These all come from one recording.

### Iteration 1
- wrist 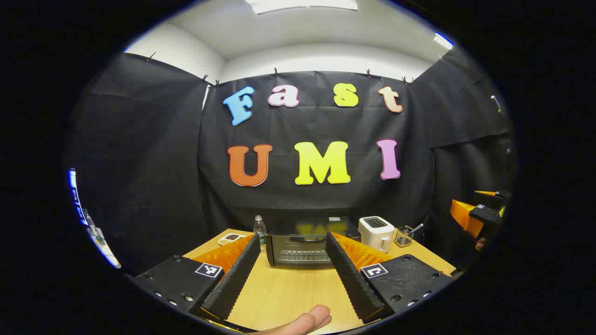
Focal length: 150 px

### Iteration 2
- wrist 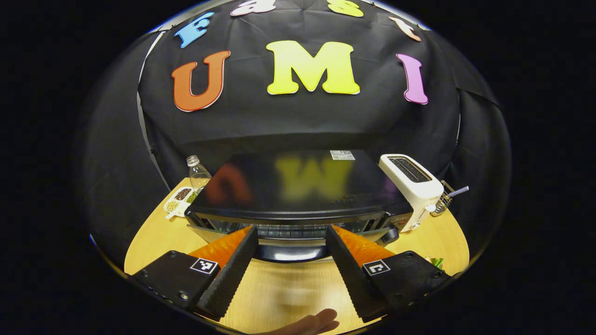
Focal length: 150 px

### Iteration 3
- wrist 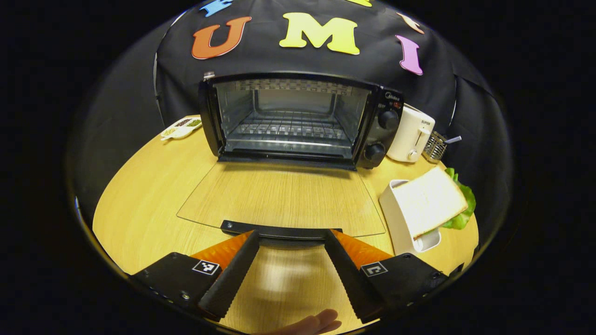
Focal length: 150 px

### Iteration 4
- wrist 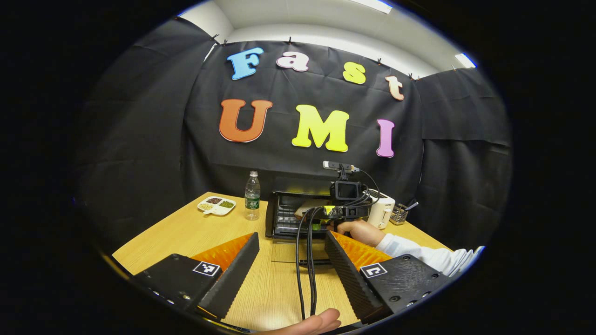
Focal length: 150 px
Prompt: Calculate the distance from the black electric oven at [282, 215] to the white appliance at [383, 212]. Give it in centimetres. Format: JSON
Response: {"value_cm": 37.3}

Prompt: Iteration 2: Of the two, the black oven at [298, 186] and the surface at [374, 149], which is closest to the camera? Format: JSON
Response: {"value": "black oven at [298, 186]"}

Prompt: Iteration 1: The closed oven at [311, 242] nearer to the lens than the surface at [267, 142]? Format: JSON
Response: {"value": true}

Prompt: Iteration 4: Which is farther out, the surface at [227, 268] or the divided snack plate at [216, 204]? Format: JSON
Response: {"value": "divided snack plate at [216, 204]"}

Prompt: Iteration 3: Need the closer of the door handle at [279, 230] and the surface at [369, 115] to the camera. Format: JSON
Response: {"value": "door handle at [279, 230]"}

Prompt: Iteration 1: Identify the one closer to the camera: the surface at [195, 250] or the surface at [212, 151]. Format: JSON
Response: {"value": "surface at [195, 250]"}

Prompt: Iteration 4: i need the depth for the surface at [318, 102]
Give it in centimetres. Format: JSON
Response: {"value_cm": 78.5}

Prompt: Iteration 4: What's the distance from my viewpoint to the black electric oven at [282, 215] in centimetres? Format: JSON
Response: {"value_cm": 51.4}

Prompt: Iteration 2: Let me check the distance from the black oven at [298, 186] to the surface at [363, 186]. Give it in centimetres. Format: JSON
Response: {"value_cm": 8.8}

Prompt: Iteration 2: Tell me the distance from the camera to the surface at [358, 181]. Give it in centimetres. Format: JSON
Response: {"value_cm": 19.4}

